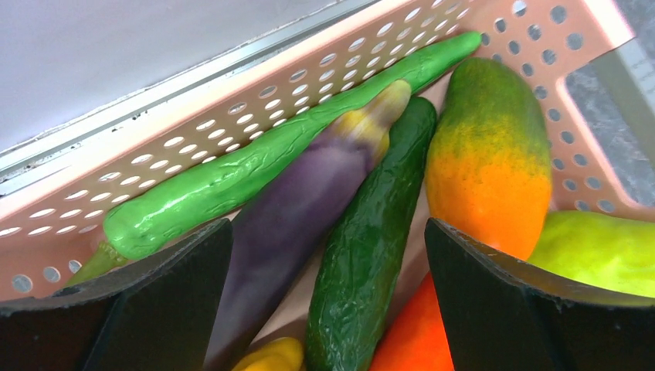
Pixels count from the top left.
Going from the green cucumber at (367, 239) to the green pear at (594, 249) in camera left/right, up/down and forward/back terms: 0.104 m to the right, 0.002 m down and 0.015 m back.
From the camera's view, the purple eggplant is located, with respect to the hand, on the left.
